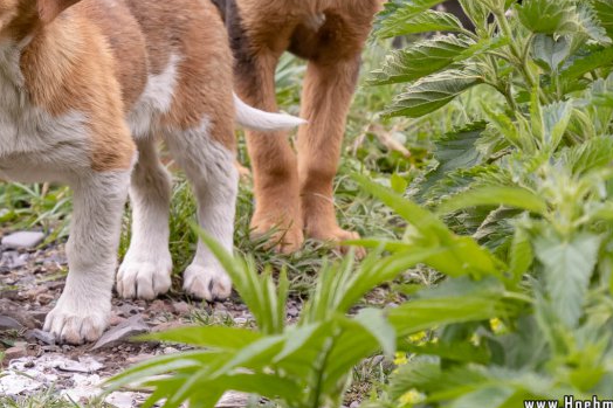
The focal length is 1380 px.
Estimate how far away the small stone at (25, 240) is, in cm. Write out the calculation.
Opposite edges: (0, 240), (43, 240)
True size ≈ 15.3 cm
Apparent size = 43 - 0 = 43 px
Depth = focal length * true size / apparent size = 1380 * 15.3 / 43 = 491.0 cm
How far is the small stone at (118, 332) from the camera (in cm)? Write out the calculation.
Opposite edges: (92, 349), (148, 324)
True size ≈ 17.9 cm
Apparent size = sqrt((148 - 92)^2 + (349 - 324)^2) = 61 px
Depth = focal length * true size / apparent size = 1380 * 17.9 / 61 = 405.0 cm
